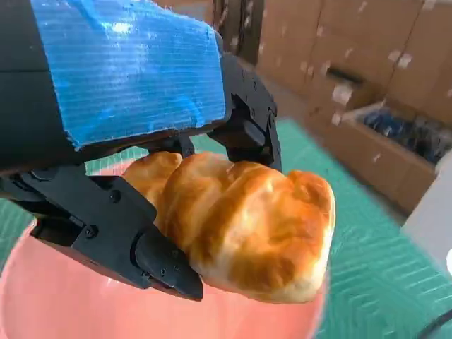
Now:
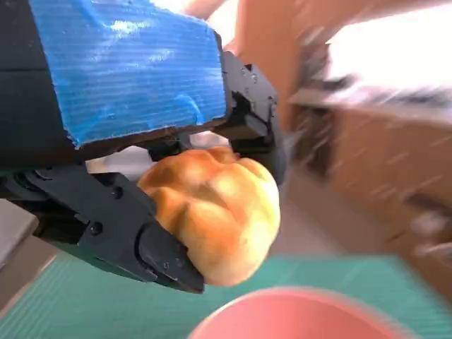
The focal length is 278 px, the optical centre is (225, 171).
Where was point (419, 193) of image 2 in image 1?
[337, 65]
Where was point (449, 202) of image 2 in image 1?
[360, 71]
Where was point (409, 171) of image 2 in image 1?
[329, 43]
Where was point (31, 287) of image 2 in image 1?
out of view
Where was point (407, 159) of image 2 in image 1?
[327, 31]
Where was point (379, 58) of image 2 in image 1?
out of view
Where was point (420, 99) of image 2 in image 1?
out of view
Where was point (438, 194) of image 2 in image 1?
[353, 64]
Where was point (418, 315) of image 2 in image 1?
[311, 164]
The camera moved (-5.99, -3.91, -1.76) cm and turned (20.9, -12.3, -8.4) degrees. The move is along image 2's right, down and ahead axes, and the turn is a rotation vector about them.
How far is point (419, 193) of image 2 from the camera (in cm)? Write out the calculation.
In image 1: (337, 65)
Lens distortion: small
Corrected for the turn = (337, 65) rotated by (-20.9, 12.3, 8.4) degrees = (413, 188)
Shift in x = 413 - 419 = -6 px, too small to triangulate
Depth ≈ 167.5 cm
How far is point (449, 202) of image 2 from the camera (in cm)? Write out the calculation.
In image 1: (360, 71)
Lens distortion: small
Corrected for the turn = (360, 71) rotated by (-20.9, 12.3, 8.4) degrees = (441, 197)
Shift in x = 441 - 449 = -8 px, too small to triangulate
Depth ≈ 151.6 cm
